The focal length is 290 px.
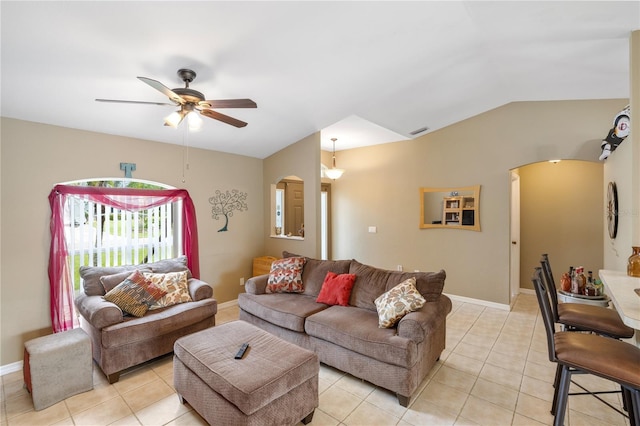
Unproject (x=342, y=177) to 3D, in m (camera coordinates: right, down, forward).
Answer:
(0.48, -0.75, 6.13)

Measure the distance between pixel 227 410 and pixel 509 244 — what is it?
4217 millimetres

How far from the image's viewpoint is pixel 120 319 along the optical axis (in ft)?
8.67

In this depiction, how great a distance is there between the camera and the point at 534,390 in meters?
2.39

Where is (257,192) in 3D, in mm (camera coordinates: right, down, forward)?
(-1069, -351, 4938)

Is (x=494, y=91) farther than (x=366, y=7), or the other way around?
(x=494, y=91)

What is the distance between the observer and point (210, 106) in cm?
236

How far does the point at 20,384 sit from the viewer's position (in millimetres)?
2547

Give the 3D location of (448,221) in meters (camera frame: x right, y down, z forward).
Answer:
(2.15, 0.14, 4.83)

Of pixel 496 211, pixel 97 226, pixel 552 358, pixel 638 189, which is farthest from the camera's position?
pixel 496 211

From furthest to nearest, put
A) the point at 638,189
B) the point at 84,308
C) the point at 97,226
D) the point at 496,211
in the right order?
the point at 496,211, the point at 97,226, the point at 84,308, the point at 638,189

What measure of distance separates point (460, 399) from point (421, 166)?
3675 millimetres

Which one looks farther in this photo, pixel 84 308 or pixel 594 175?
pixel 594 175

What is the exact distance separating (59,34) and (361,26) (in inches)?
80.5

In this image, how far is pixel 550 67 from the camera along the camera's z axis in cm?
301

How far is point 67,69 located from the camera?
2211 millimetres

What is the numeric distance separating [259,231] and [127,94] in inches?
111

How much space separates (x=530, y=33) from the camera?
2461 millimetres

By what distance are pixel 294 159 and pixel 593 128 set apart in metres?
3.99

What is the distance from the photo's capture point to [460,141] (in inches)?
184

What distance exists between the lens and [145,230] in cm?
385

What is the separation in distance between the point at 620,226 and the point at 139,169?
17.2 feet

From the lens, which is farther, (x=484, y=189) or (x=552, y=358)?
(x=484, y=189)
